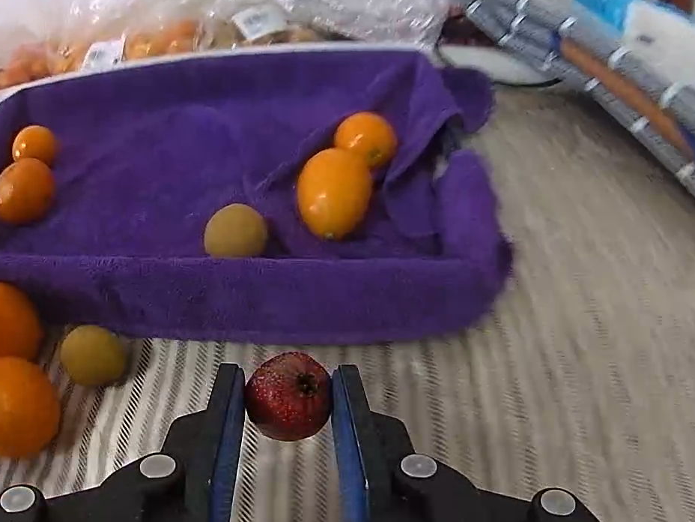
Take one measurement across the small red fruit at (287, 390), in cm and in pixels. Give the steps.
Actual span: about 2.3 cm
Opposite edges: (286, 351), (290, 442)
Span in the image = sqrt((290 - 286)^2 + (442 - 351)^2) = 91 px
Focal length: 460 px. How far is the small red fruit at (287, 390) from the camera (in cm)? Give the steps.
Distance from the camera = focal length * actual span / span in the image = 460 * 2.3 / 91 = 11.6 cm
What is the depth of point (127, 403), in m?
0.164
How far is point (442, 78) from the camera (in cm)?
26.7
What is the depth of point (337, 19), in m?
0.323
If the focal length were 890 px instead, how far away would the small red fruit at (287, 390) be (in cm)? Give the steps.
Distance from the camera = focal length * actual span / span in the image = 890 * 2.3 / 91 = 22.5 cm
